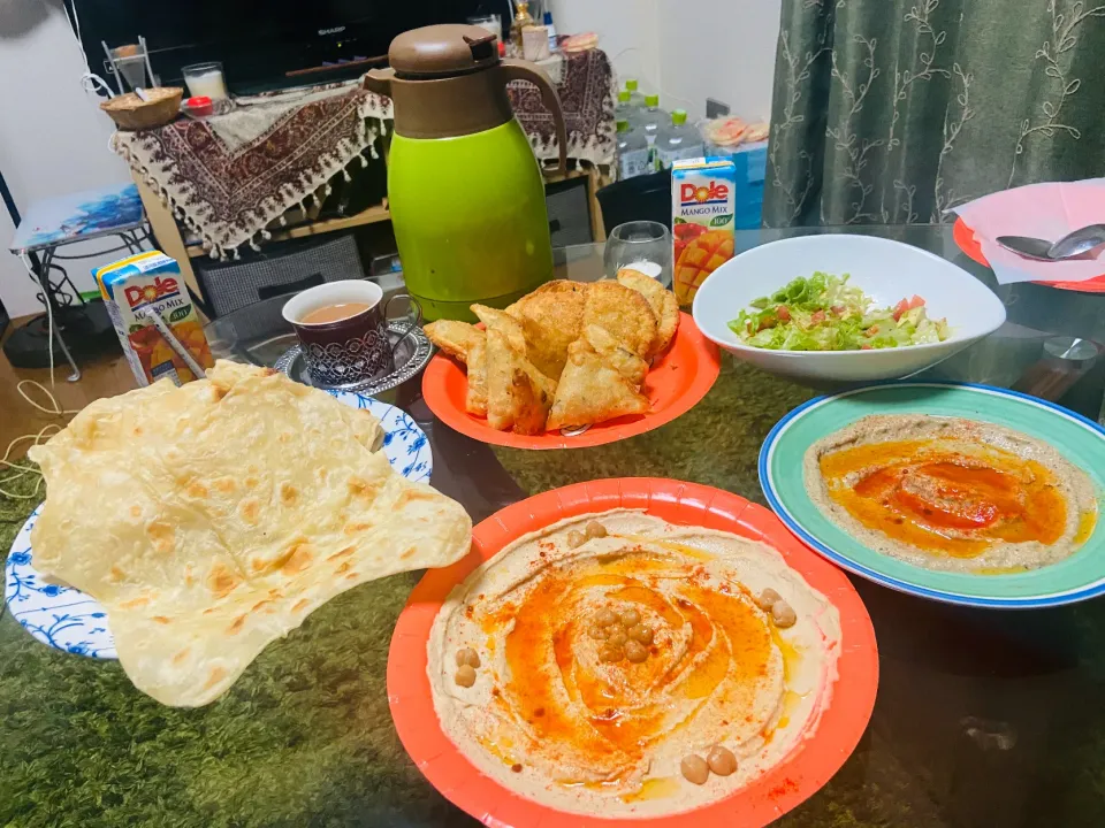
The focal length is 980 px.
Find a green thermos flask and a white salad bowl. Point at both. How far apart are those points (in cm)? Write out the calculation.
Green thermos flask: pixel (465, 171), depth ≈ 76.0 cm
White salad bowl: pixel (868, 275), depth ≈ 82.9 cm
Offset across the image ≈ 34.2 cm
Depth offset = 82.9 - 76.0 = 6.9 cm
Distance = √(offset across the image² + depth offset²) = √(34.2² + 6.9²) = 34.9 cm
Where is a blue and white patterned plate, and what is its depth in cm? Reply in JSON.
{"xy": [90, 619], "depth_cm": 53.9}
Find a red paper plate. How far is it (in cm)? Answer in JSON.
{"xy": [660, 391], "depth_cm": 75.1}
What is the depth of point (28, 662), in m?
0.608
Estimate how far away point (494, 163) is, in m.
0.767
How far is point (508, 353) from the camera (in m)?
0.698
